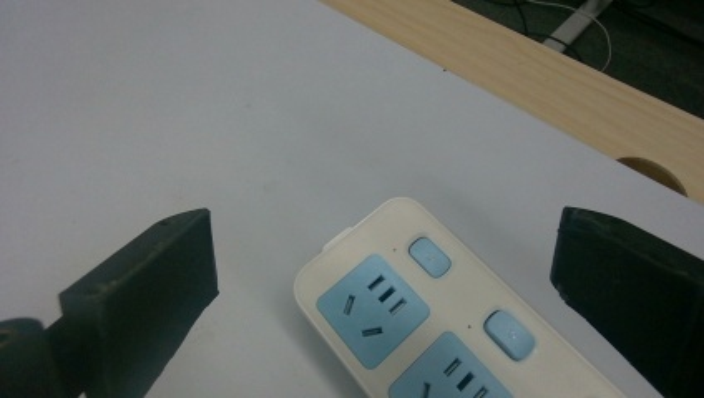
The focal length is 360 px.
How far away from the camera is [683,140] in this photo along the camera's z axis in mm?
229

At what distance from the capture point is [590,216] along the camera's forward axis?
8.2 centimetres

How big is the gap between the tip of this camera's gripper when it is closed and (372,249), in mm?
41

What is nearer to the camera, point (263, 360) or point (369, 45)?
point (263, 360)

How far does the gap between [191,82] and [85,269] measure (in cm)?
13.3

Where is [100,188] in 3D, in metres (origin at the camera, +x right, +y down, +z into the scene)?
(-0.142, -0.006, 0.203)

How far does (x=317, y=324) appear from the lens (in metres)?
0.139

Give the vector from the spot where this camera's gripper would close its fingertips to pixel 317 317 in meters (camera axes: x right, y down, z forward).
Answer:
(-0.022, 0.040, 0.027)

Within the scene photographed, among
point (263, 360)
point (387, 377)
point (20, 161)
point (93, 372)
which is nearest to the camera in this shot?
point (93, 372)

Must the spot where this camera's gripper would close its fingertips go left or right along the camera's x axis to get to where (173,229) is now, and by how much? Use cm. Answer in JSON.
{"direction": "left", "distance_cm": 4.7}

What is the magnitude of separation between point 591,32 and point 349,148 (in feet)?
3.530

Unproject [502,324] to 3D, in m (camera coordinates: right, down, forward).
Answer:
(0.057, 0.047, 0.135)

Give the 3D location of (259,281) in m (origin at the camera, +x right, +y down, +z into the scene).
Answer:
(-0.045, 0.040, 0.177)

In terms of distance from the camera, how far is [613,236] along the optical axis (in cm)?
7.5

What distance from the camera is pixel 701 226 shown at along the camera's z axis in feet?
0.613

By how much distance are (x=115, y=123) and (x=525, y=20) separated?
111.6cm

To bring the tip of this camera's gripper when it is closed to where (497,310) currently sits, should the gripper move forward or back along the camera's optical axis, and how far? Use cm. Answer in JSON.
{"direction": "forward", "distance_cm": 2.6}

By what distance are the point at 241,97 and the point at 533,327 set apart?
20.8 centimetres

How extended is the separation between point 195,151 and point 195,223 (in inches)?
5.87

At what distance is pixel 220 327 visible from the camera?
16.6 centimetres

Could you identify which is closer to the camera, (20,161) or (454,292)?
(454,292)

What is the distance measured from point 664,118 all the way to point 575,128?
6.2 cm

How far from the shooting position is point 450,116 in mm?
224

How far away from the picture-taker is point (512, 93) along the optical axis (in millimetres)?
252

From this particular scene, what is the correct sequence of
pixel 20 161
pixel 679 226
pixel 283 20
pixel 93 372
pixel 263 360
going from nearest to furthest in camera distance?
pixel 93 372 → pixel 263 360 → pixel 679 226 → pixel 20 161 → pixel 283 20

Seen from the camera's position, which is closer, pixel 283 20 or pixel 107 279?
pixel 107 279

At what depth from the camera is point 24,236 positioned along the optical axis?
0.620ft
